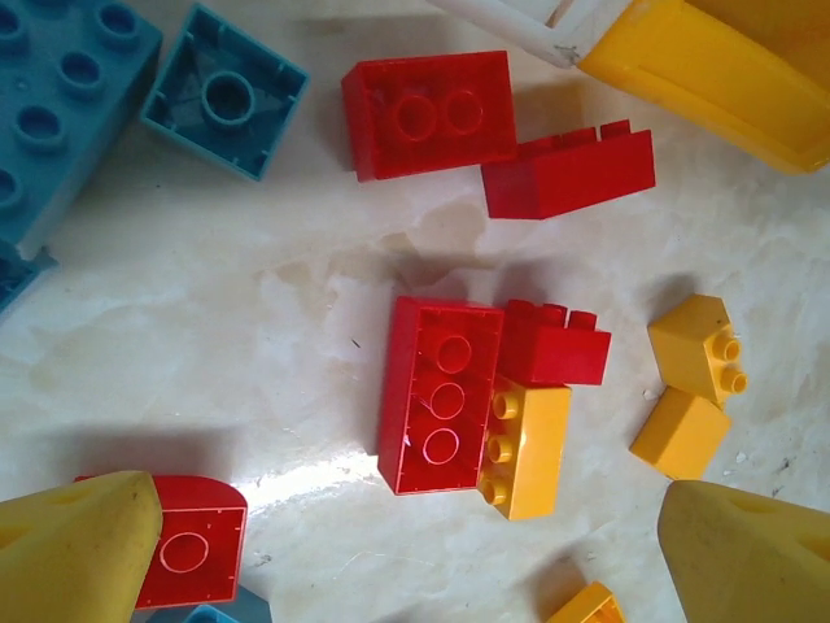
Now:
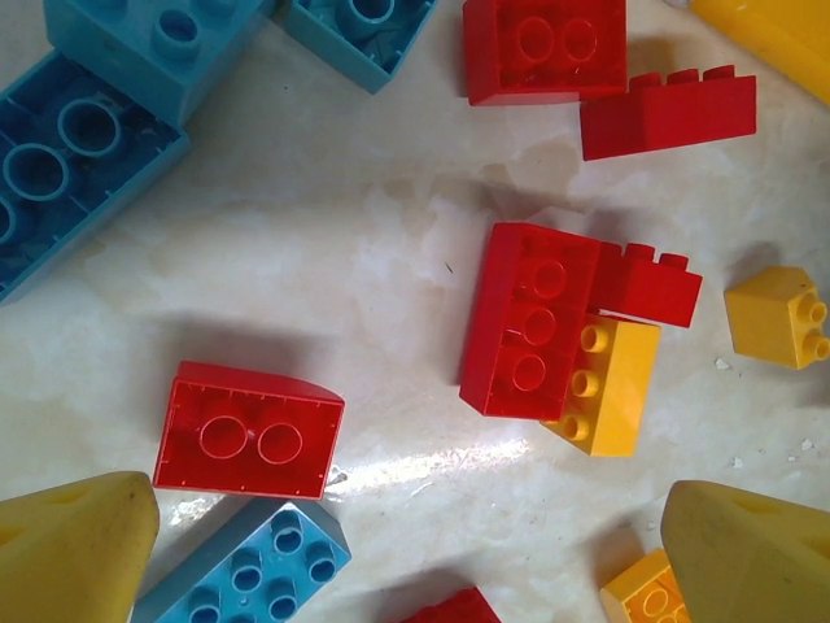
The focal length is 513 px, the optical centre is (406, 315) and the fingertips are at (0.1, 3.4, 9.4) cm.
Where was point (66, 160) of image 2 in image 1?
out of view
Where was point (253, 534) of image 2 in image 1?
out of view
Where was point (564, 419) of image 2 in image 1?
[482, 485]
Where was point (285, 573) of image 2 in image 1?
out of view
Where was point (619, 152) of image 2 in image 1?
[519, 216]
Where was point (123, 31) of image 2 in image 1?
out of view
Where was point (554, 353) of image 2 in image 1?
[466, 424]
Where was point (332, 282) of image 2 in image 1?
[232, 373]
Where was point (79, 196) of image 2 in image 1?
out of view
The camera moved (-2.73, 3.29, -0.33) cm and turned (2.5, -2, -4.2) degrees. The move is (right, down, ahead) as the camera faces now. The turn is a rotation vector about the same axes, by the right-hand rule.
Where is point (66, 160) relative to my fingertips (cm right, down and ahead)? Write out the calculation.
In image 1: out of view, so can't triangulate
Estimated depth ≈ 12.0 cm
Right of the camera ≈ -8.1 cm
Down from the camera ≈ -3.7 cm
From the fingertips = (right, down, depth) - fingertips = (-8.1, -3.7, 12.0) - (0.1, 3.4, 9.4) = (-8.2, -7.1, 2.6) cm
Between the fingers? no
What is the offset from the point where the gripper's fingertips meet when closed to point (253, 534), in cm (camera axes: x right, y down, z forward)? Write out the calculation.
In image 1: out of view, so can't triangulate
Estimated depth ≈ 15.3 cm
Right of the camera = (x - centre x) * depth / focal length = (253 - 406) * 15.3 / 513 = -4.6 cm
Down from the camera = (y - centre y) * depth / focal length = (534 - 315) * 15.3 / 513 = 6.5 cm
From the fingertips = (right, down, depth) - fingertips = (-4.6, 6.5, 15.3) - (0.1, 3.4, 9.4) = (-4.7, 3.1, 5.9) cm
Between the fingers? no
